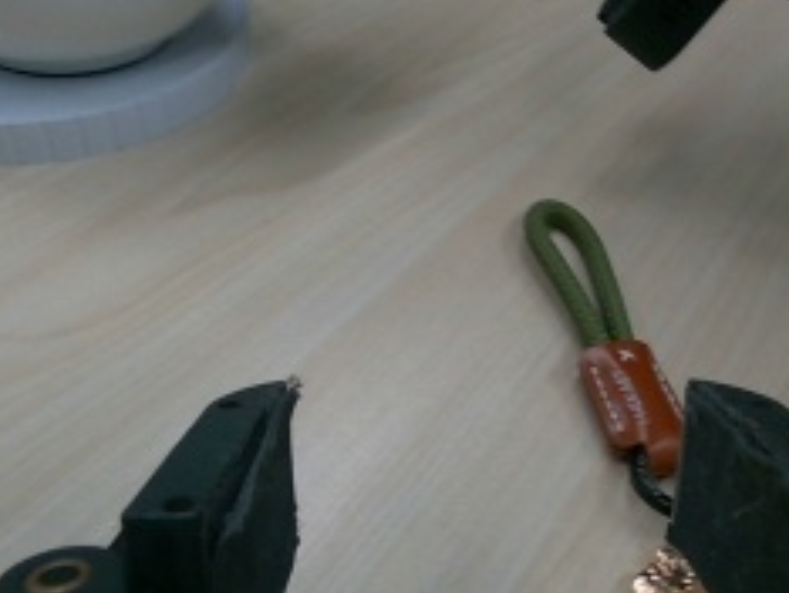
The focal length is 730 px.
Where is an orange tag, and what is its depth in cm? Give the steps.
Location: (628, 389)
Endpoints: (609, 342), (666, 476)
Apparent size = sqrt((666 - 609)^2 + (476 - 342)^2) = 146 px
Actual size: about 4.1 cm
Distance from the camera = focal length * actual size / apparent size = 730 * 4.1 / 146 = 20.5 cm
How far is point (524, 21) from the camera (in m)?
0.343
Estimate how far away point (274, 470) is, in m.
0.091
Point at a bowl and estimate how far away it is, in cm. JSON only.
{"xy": [48, 25], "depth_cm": 20.9}
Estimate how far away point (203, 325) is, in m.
0.206
